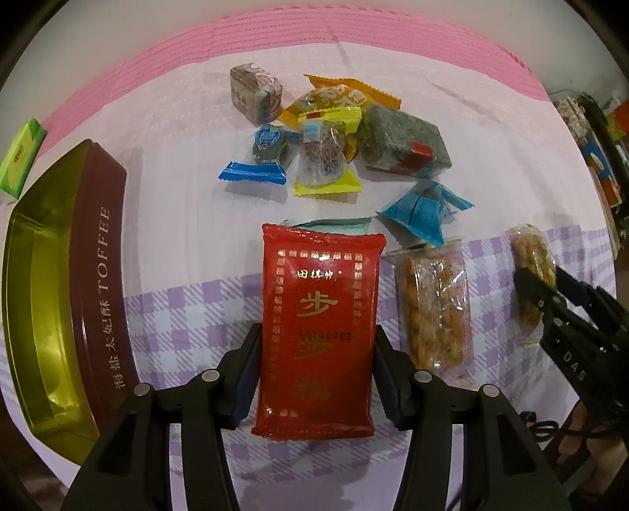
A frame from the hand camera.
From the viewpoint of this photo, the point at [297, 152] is 5.6 inches away.
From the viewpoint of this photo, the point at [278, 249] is 3.8 inches away.
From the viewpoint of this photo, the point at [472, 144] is 6.5 inches away.
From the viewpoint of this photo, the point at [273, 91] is 5.1 inches away.
